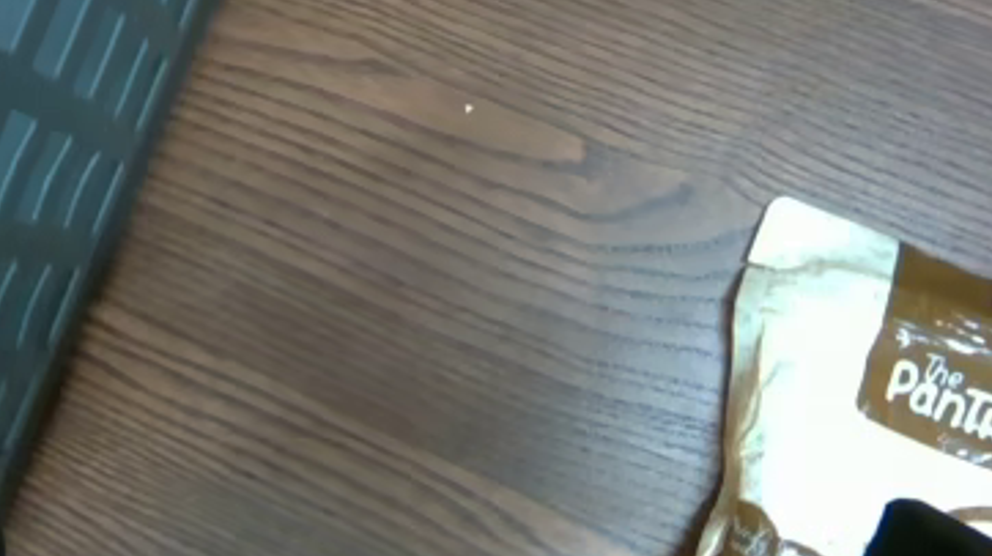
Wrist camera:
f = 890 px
Which side edge of the frame is the tan Pantree snack pouch at (938, 384) closest to: right or left? Answer in JSON.
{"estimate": "right"}
Which way should the camera pan to bring the tan Pantree snack pouch at (938, 384) to the centre of the view, right or left? Answer in JSON.
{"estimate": "right"}
